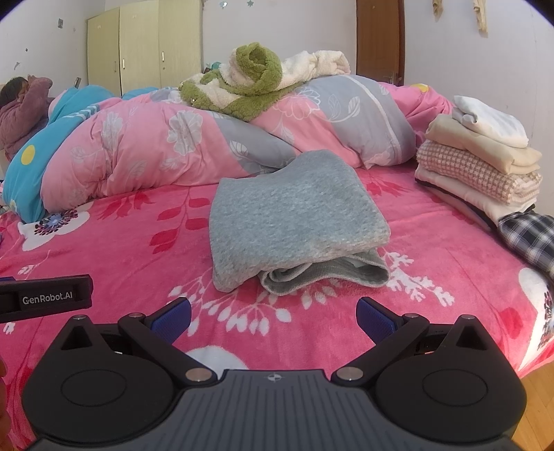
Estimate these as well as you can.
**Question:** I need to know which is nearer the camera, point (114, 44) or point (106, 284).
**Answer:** Between point (106, 284) and point (114, 44), the nearer to the camera turns out to be point (106, 284).

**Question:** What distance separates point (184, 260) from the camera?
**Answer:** The z-distance from the camera to point (184, 260) is 35.1 centimetres.

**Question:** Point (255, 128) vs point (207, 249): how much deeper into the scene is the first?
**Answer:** Taking point (207, 249) as the reference, point (255, 128) is farther away by 19.1 centimetres.

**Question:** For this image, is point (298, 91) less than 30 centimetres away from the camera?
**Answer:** No

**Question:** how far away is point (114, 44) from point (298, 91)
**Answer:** The estimated distance from point (114, 44) to point (298, 91) is 201.7 centimetres.

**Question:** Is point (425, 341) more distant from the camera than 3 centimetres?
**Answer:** Yes

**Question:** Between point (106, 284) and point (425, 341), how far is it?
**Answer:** In the real scene, point (425, 341) and point (106, 284) are separated by 36.3 centimetres, point to point.

